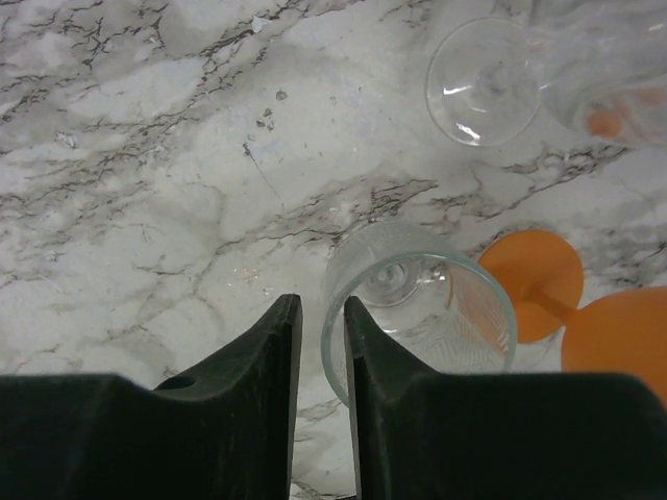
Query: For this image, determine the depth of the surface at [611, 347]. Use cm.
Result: In this image, the depth of the surface at [611, 347] is roughly 15.4 cm.
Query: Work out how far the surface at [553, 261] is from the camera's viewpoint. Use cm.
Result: The surface at [553, 261] has a depth from the camera of 25.4 cm.
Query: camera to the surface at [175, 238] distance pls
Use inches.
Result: From the viewpoint of this photo, the surface at [175, 238] is 9.4 in away.
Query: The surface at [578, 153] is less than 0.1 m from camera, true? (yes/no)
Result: No.
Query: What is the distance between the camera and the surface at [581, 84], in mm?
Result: The surface at [581, 84] is at a depth of 230 mm.
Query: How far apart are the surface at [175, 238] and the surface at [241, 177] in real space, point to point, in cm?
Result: distance from the surface at [175, 238] to the surface at [241, 177] is roughly 5.3 cm
